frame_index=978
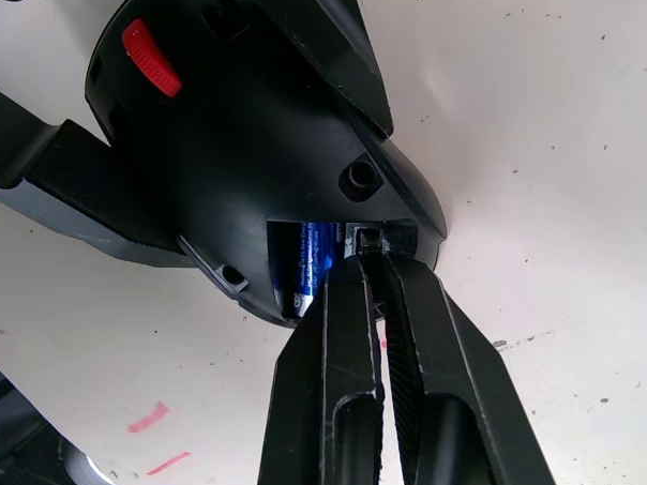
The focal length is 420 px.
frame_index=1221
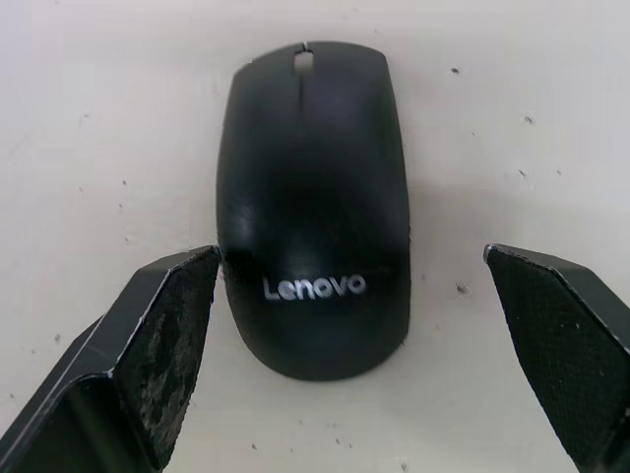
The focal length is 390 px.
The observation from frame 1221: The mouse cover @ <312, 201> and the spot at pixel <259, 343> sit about 4.1 cm from each other.
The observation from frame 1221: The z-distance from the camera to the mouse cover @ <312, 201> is 10.0 cm.
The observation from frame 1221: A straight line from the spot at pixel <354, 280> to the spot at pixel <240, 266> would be 3.1 cm long.
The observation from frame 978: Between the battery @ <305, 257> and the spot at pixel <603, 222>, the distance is 8.4 cm.
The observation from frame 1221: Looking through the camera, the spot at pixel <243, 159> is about 11.0 cm away.
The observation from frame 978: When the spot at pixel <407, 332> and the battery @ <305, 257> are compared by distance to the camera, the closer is the spot at pixel <407, 332>.
